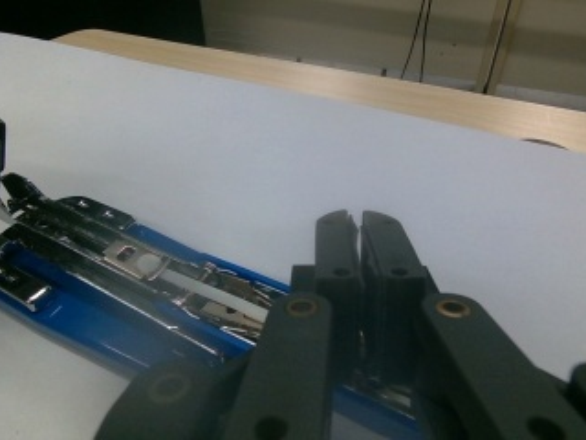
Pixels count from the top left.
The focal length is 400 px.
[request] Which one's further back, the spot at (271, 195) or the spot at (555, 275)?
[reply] the spot at (271, 195)
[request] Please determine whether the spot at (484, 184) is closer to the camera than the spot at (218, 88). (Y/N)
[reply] Y
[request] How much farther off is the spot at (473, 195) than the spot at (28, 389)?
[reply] approximately 0.059 metres
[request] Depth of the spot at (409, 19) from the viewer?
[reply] approximately 1.180 metres
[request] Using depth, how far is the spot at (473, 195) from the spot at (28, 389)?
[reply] approximately 0.209 metres
